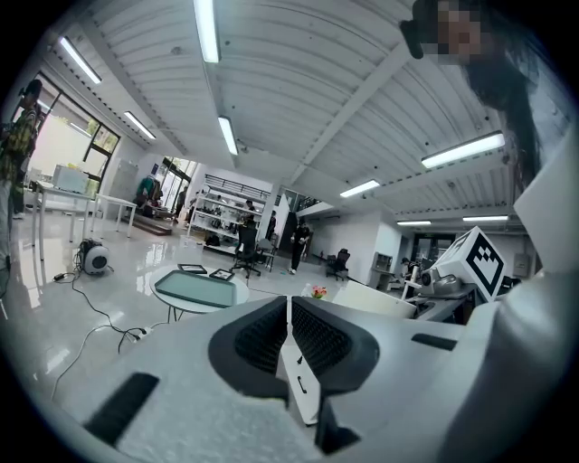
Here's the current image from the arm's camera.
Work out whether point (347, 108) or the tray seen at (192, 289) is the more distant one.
Point (347, 108).
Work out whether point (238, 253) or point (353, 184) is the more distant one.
Point (353, 184).
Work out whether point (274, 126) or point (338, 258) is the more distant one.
Point (338, 258).
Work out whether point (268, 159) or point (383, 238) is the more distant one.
Point (383, 238).
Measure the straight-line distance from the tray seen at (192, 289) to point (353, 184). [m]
Approx. 3.96 m.
